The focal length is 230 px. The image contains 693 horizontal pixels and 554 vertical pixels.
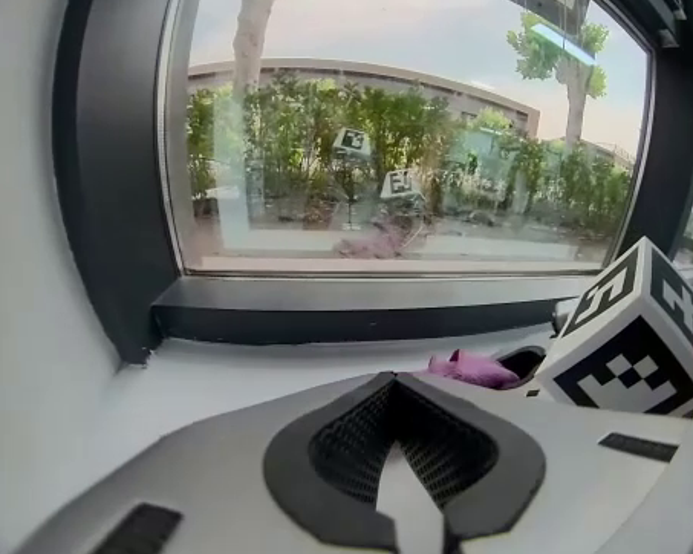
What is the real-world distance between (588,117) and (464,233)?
335mm

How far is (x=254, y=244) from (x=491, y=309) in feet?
1.114

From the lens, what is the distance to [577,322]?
8.0cm

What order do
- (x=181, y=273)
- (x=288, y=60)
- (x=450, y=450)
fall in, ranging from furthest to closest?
(x=181, y=273) → (x=288, y=60) → (x=450, y=450)

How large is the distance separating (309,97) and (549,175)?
1.276 feet

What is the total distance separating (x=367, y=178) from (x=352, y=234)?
0.080 meters

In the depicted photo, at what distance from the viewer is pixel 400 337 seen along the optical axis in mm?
281

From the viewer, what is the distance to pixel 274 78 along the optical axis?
0.226m

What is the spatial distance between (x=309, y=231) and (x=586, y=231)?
0.541 meters

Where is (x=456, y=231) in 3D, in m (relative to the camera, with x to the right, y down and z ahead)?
(0.165, -0.068, 0.317)

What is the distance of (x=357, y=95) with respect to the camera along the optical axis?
0.238m

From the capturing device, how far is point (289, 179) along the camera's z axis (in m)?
0.286

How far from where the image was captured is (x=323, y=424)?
2.67 inches

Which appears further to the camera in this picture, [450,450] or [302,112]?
[302,112]

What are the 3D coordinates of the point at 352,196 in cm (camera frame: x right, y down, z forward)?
(0.6, -10.7, 29.8)

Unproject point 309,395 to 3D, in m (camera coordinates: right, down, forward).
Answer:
(-0.016, 0.047, 0.088)

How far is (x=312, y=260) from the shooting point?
1.094 feet

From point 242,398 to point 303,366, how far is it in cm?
7.2

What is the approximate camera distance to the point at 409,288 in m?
0.297

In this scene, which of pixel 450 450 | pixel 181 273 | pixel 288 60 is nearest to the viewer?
pixel 450 450

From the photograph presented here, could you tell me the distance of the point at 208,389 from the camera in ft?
0.732

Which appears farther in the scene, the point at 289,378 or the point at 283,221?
the point at 283,221
